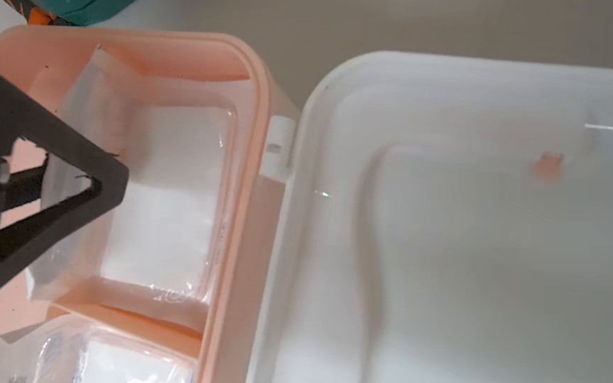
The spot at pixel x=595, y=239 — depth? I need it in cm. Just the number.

16.5

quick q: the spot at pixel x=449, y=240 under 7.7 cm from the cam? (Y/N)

N.

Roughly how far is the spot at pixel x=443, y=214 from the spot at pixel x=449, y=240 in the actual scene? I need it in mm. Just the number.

9

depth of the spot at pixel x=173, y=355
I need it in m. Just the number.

0.177

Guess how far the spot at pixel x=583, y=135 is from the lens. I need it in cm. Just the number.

16.4

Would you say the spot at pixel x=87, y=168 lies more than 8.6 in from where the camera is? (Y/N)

N.

